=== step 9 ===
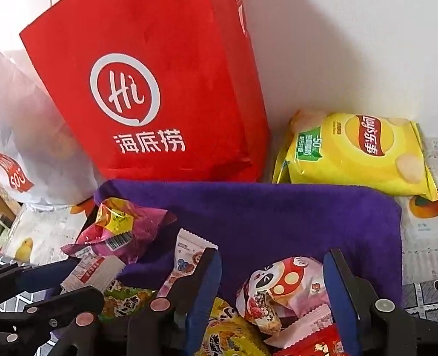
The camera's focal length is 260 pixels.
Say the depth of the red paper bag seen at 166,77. 8.4 inches, roughly.
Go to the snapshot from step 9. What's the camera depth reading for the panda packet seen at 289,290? Close to 6.4 inches.
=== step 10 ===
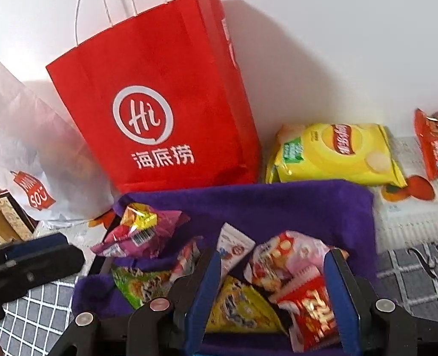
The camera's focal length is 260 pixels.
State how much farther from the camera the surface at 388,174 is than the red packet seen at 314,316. Approximately 4.4 inches.
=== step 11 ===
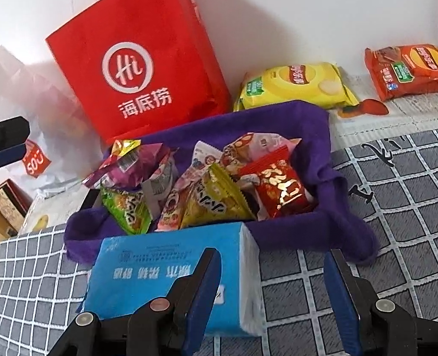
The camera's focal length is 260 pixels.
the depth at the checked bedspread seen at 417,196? 8.3 inches, roughly.
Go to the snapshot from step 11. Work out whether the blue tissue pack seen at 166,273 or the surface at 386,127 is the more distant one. Probably the surface at 386,127.
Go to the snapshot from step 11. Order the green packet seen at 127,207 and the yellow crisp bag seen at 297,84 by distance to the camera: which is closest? It's the green packet.
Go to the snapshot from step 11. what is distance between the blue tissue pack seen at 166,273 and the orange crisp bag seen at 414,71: I'd say 18.1 inches.
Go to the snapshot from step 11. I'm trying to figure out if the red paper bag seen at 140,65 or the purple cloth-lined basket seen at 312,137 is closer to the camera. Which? The purple cloth-lined basket is closer to the camera.
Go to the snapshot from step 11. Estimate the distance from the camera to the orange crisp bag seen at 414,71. Around 12.6 inches.
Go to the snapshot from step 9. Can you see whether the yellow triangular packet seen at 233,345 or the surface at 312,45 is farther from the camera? The surface at 312,45 lies farther out.
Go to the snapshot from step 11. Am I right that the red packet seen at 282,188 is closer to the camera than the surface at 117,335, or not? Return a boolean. false
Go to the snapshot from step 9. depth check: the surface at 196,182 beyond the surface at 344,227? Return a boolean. true
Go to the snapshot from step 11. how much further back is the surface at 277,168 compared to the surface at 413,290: My estimate is 3.3 inches.
